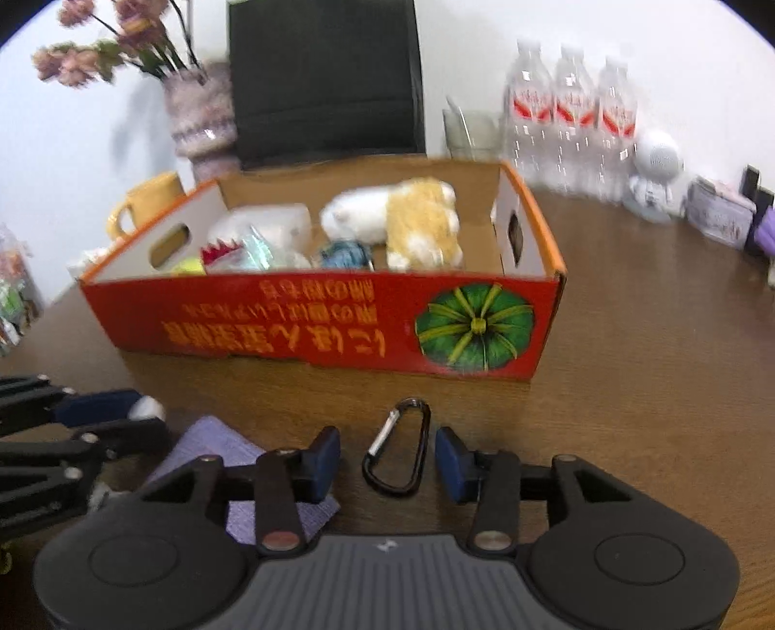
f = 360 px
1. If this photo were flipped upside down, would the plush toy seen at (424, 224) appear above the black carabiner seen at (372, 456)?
no
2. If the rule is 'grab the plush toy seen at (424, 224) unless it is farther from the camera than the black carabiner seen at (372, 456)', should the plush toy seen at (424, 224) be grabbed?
no
